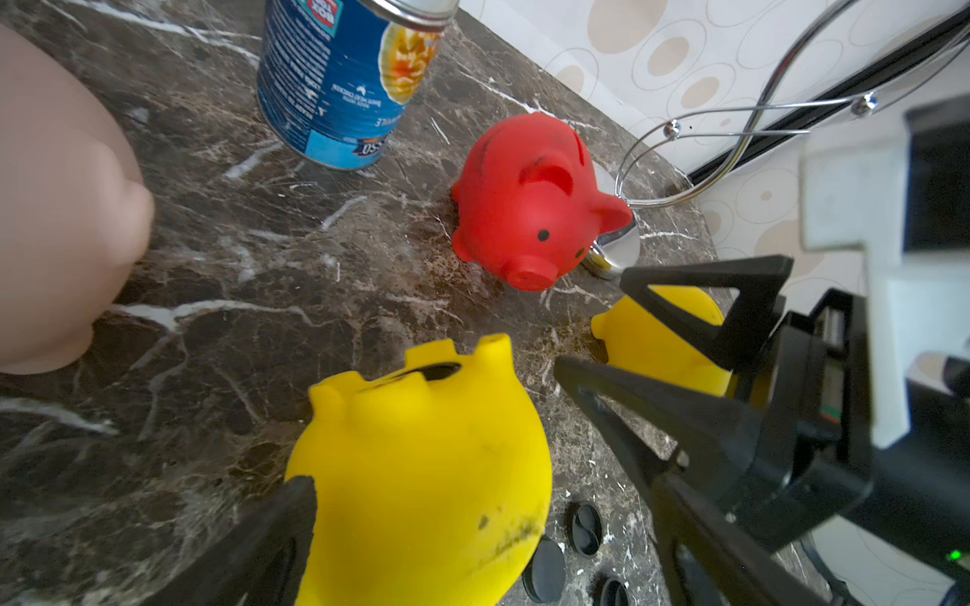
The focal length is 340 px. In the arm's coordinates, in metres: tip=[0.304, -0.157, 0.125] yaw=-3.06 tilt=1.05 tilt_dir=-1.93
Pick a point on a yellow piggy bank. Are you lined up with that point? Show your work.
Yellow piggy bank: pixel (420, 473)
Where the gripper would land, going straight down: (435, 490)
Error right in the picture ≈ -0.005 m
Error up in the picture ≈ 0.005 m
Picture right, in the arm's axes = (cos(yaw), sin(yaw)) = (cos(-3.06), sin(-3.06)) = (-0.997, -0.082)
Picture up, in the arm's axes = (-sin(yaw), cos(yaw)) = (0.082, -0.997)
Move = error right × picture right + error up × picture up = -0.005 × (-0.997, -0.082) + 0.005 × (0.082, -0.997) = (0.005, -0.005) m
Goal = tip + move = (0.304, -0.157) + (0.005, -0.005) = (0.309, -0.162) m
Length of the move = √(0.005² + (-0.005)²) = 0.007 m
Lined up (within 0.02 m)? 0.007 < 0.02, so yes
